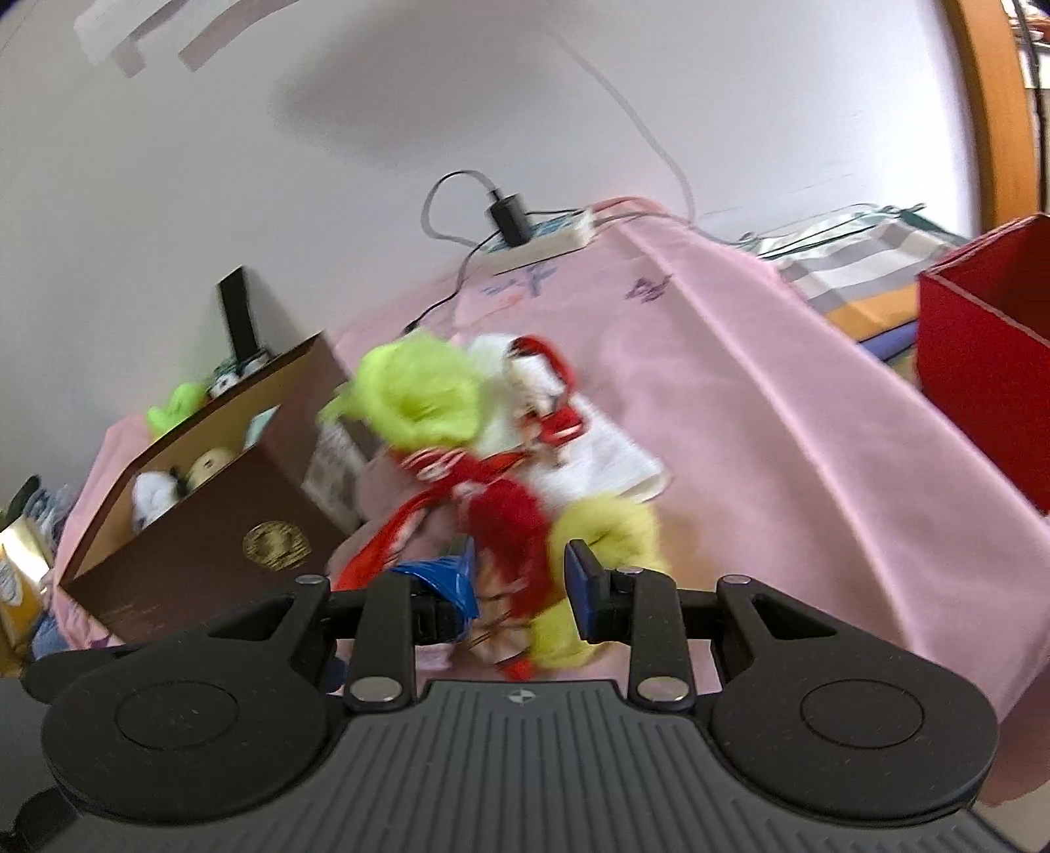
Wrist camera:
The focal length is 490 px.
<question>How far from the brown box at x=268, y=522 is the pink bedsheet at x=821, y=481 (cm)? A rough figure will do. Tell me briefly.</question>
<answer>About 31 centimeters.</answer>
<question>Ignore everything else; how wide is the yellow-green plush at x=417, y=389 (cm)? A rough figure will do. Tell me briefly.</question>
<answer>I'd say 8 centimeters.</answer>
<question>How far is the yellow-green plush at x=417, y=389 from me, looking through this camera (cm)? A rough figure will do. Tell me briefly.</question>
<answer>It's roughly 26 centimeters from the lens.</answer>
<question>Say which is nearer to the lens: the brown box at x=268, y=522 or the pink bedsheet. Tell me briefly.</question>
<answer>Should be the pink bedsheet.</answer>
